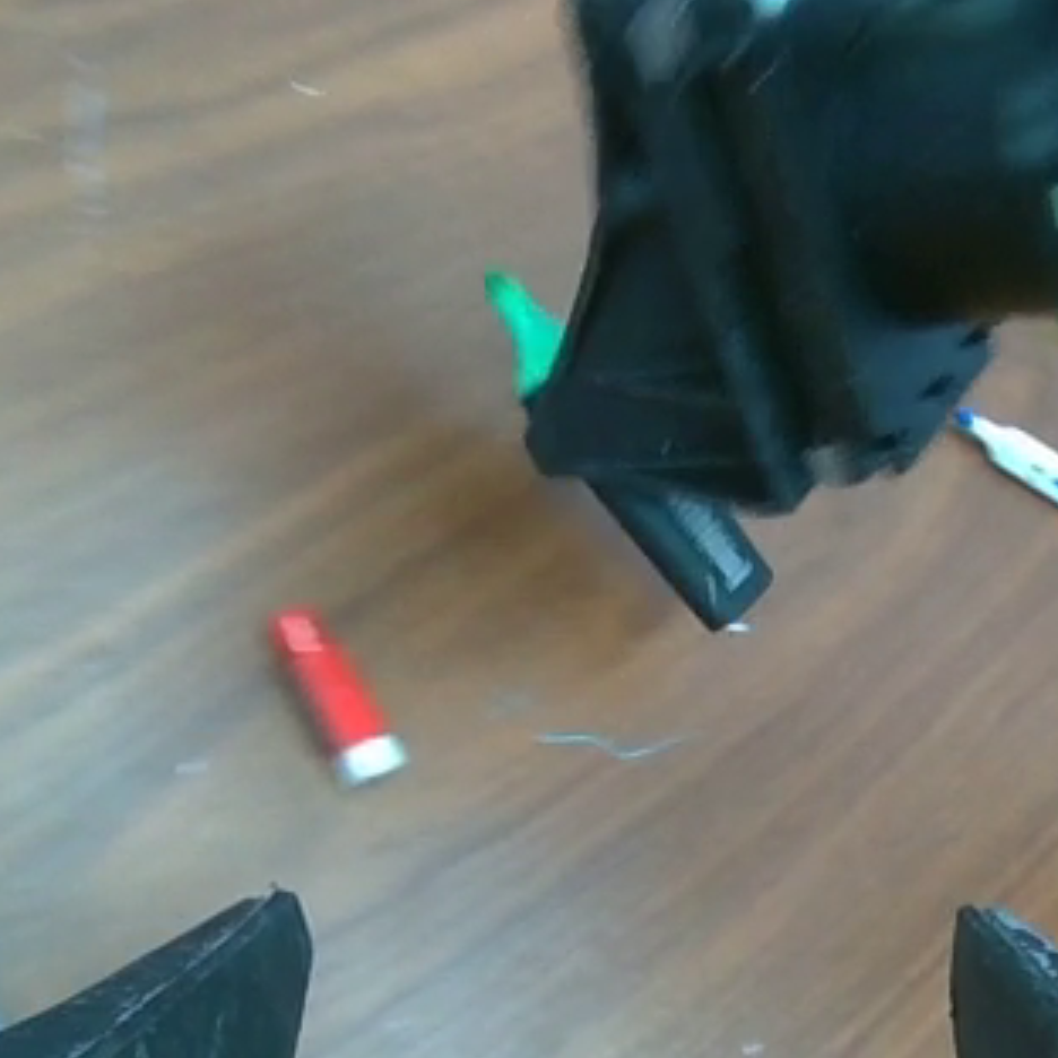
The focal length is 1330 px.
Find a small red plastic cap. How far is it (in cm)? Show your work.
Location: (340, 703)
Endpoints: (295, 613), (377, 777)
Size in pixels = √((377 - 295)² + (777 - 613)²) = 183 px
Physical size ≈ 4.1 cm
Depth = focal length · physical size / size in pixels = 1330 · 4.1 / 183 = 29.8 cm
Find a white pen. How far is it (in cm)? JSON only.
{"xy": [1019, 452], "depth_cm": 42.2}
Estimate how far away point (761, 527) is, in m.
0.37
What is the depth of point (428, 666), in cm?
31.5
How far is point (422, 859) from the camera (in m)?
0.30
